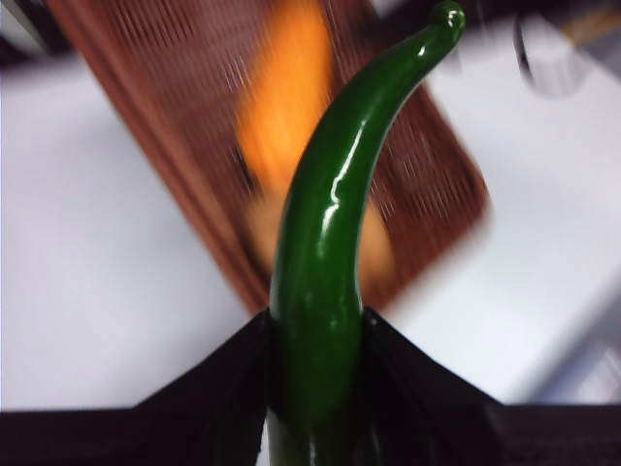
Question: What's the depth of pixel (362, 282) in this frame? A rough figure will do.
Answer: 30 centimetres

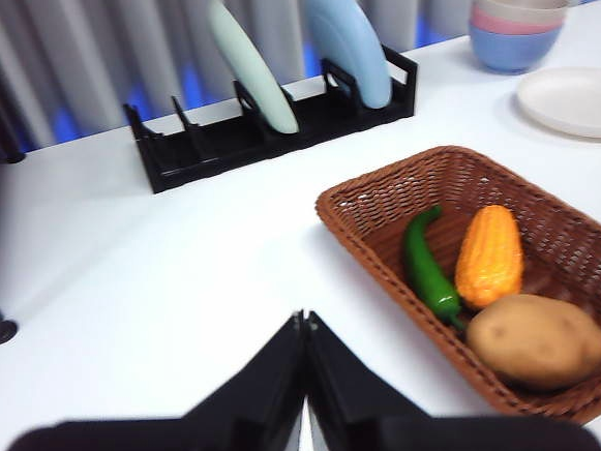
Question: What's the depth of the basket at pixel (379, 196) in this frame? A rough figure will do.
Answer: 50 centimetres

